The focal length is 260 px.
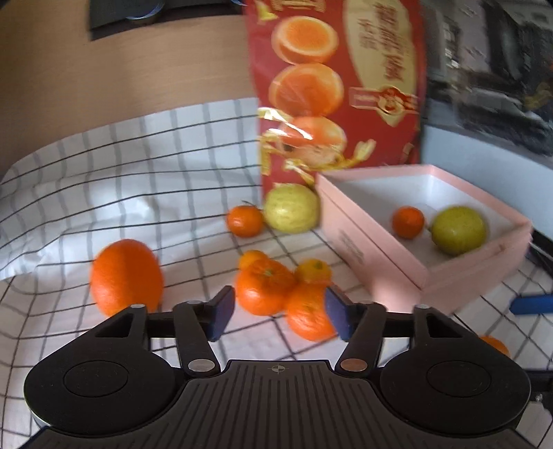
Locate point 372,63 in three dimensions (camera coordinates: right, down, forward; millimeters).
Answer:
(124, -215, 271)

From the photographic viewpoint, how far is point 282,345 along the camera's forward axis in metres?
0.183

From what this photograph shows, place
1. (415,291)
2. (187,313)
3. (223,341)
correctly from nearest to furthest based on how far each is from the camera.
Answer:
(187,313), (415,291), (223,341)

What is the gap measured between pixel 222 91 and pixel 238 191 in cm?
15.3

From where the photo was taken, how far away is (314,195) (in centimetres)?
30.4

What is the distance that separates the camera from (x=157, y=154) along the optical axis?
0.342 m

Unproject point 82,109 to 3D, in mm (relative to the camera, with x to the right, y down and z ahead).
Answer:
(-283, -172, 268)

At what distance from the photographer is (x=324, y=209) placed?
302mm

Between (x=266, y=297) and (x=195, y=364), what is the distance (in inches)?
5.17

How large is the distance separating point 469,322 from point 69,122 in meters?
0.544

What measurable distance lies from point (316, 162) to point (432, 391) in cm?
30.6

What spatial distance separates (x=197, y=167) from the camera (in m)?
0.365

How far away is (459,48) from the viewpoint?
0.248 m

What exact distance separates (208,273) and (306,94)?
240mm

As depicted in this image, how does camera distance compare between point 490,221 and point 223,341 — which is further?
point 490,221

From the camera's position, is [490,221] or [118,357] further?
[490,221]

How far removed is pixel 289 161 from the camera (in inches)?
13.22

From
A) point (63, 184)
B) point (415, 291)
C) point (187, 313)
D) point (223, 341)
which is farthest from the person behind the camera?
point (63, 184)

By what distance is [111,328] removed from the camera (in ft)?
0.237

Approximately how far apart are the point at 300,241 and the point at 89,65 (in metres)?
0.394

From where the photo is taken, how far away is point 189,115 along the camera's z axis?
334 mm

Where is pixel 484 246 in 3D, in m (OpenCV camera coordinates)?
(0.166, 0.015, 0.157)

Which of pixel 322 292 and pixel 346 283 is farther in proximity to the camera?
pixel 346 283
